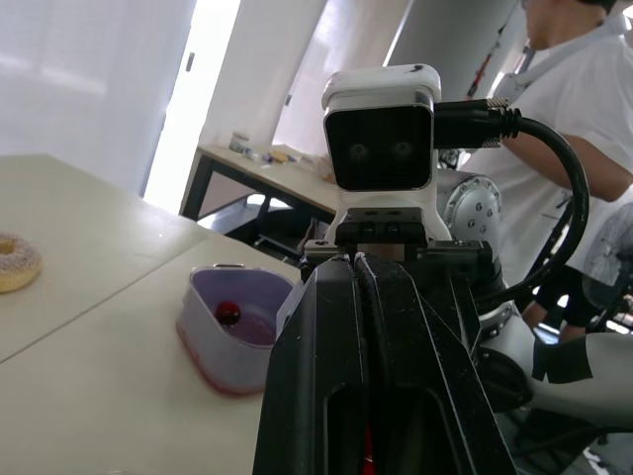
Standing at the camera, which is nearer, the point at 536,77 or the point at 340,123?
the point at 340,123

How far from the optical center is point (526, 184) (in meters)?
0.92

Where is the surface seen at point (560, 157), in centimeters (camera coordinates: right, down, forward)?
(9.6, -3.2, 15.1)

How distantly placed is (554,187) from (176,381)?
90.8 centimetres

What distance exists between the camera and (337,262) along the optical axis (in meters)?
0.08

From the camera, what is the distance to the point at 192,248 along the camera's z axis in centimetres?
66.9

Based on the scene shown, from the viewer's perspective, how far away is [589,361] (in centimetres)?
28.5

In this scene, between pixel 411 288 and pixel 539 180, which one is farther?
pixel 539 180

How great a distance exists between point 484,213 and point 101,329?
1.275 ft

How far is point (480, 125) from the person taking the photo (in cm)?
15.1

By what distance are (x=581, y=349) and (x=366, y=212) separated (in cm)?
23.5

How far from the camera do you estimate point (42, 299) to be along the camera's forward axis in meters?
0.41

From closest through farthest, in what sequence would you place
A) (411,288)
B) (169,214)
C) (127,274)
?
1. (411,288)
2. (127,274)
3. (169,214)

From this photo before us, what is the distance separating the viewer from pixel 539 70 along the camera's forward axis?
0.92m

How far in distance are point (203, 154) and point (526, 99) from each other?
1.03 metres

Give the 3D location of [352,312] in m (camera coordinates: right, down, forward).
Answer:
(0.006, 0.013, 0.068)

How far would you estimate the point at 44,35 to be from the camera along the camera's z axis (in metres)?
0.79

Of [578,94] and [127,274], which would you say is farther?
[578,94]

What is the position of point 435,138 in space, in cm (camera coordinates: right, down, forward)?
(4.7, -4.0, 15.5)

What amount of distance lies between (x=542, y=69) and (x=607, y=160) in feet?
0.92

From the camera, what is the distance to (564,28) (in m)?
0.90

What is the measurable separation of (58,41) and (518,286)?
1012 mm

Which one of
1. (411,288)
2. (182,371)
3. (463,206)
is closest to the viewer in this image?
(411,288)
